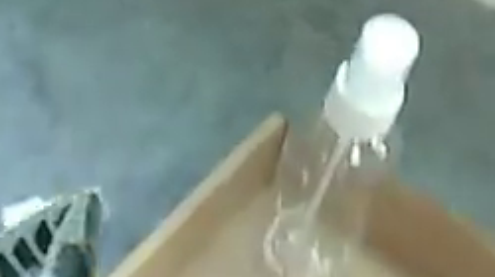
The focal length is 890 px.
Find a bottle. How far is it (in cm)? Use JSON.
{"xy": [335, 161], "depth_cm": 30.1}
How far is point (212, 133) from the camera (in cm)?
40.8
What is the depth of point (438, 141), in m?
0.41
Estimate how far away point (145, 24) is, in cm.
44.8
